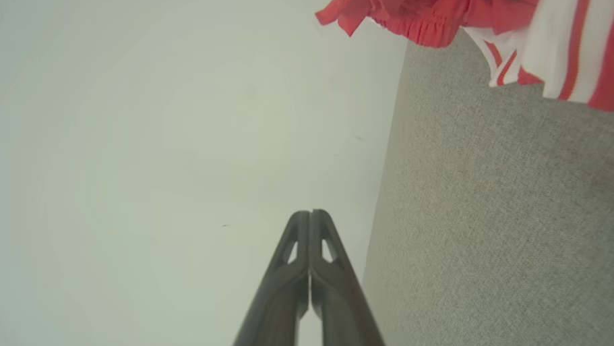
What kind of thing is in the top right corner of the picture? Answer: It is crumpled fabric, with a plain red part and a striped part.
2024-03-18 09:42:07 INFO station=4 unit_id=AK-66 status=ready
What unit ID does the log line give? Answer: The unit ID is AK-66.
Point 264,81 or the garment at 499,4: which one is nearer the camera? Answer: The garment at 499,4.
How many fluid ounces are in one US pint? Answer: 16 fluid ounces
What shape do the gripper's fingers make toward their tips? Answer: They taper inward to a narrow point, like a wedge.
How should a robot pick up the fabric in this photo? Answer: It should pinch a fold of the cloth gently and lift slowly so that it doesn't snag or tear.
